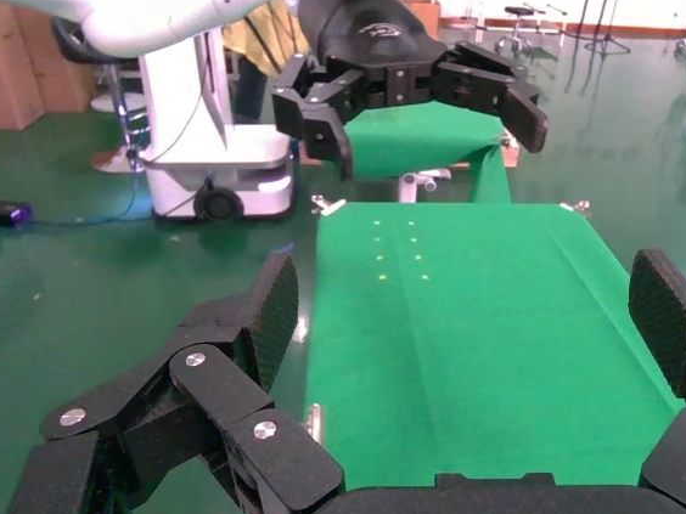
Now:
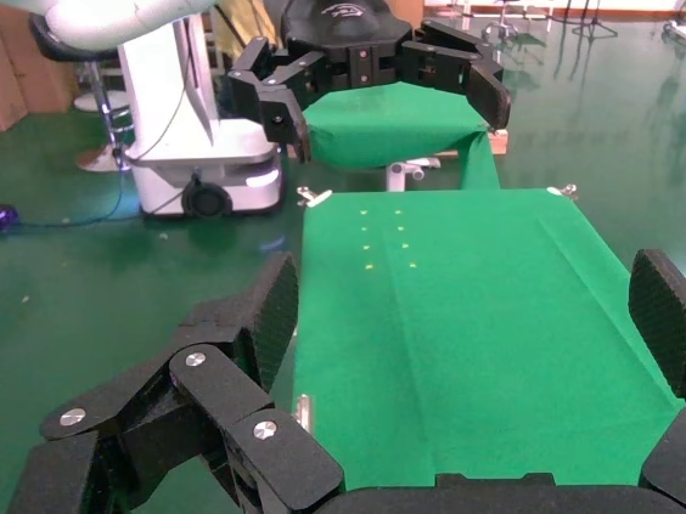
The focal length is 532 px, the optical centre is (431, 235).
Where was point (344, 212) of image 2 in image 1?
[358, 221]
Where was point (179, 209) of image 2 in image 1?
[191, 212]
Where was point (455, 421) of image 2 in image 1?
[464, 433]
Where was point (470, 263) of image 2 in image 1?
[481, 275]
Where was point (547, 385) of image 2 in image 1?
[557, 401]
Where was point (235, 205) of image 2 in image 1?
[246, 210]
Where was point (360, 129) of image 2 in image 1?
[374, 138]
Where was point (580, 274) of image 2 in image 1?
[591, 290]
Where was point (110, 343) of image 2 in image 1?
[118, 343]
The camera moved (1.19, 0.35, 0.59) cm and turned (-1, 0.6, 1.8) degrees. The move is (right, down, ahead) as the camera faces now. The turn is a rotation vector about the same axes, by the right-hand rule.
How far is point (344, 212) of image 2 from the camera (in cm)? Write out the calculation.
In image 1: (358, 221)
Lens distortion: small
Without the rotation = (358, 221) rotated by (1, -0.6, -1.8) degrees = (352, 214)
Disparity in x = 352 − 344 = 8 px, too small to triangulate
Estimated depth ≈ 101.2 cm
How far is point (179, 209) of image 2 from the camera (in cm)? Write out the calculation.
In image 1: (191, 212)
Lens distortion: small
Without the rotation = (191, 212) rotated by (1, -0.6, -1.8) degrees = (183, 210)
Disparity in x = 183 − 179 = 4 px, too small to triangulate
Estimated depth ≈ 186.8 cm
